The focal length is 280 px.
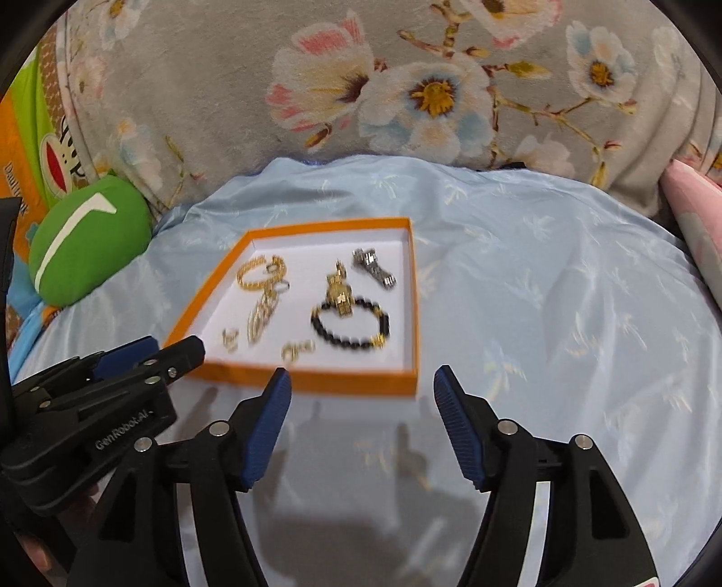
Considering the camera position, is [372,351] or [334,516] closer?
[334,516]

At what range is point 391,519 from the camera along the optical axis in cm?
11.7

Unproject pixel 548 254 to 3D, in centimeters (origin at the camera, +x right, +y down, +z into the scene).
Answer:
(20.6, -5.4, 25.8)

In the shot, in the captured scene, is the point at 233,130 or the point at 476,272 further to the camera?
the point at 233,130

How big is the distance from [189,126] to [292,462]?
21.28 inches

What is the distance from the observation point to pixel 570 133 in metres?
0.31

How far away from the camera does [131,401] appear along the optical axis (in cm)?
6.9

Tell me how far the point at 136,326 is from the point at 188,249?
168 mm

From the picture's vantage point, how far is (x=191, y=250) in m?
0.38

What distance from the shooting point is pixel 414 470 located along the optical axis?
5.46 inches

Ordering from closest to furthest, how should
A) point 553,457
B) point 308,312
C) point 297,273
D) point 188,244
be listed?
point 553,457 → point 308,312 → point 297,273 → point 188,244

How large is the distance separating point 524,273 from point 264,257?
0.972 feet

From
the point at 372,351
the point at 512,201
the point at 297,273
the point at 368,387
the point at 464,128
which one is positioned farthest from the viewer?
the point at 464,128

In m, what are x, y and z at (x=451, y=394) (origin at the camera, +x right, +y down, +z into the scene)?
(0.032, 0.033, 0.094)

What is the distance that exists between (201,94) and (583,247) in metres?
0.60

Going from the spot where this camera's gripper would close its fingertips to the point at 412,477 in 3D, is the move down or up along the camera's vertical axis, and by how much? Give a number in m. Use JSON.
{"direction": "down", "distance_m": 0.063}

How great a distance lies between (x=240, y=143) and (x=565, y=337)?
0.54m

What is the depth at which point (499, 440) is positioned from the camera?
68 millimetres

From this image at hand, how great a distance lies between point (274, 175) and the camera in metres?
0.39

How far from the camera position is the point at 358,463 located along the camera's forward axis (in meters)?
0.15

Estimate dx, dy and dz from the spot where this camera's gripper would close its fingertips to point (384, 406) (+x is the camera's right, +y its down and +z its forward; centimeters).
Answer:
(1.3, 3.1, 4.5)

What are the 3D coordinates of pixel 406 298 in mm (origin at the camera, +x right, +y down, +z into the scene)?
(39, -5, 249)

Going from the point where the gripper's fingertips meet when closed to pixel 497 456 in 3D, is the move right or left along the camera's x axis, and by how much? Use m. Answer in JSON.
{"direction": "right", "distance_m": 0.037}

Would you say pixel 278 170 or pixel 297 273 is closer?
pixel 297 273

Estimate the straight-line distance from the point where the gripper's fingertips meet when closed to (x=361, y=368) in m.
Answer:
0.07

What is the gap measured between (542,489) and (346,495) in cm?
11.6

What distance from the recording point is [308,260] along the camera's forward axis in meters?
0.31
